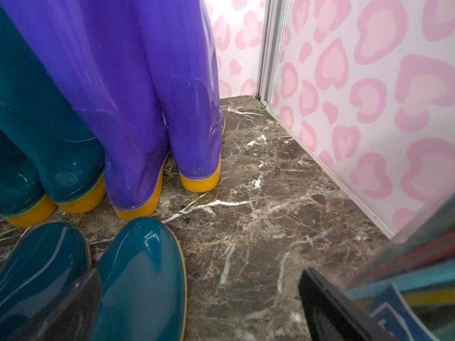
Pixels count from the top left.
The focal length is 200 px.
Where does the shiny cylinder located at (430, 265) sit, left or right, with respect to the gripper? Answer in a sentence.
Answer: In the photo, the shiny cylinder located at (430, 265) is found to the right of the gripper.
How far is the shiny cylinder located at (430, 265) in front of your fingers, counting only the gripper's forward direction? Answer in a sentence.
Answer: Moving straight along its axis, the tool tip reaches the level of the shiny cylinder located at (430, 265) after 1.1 cm.
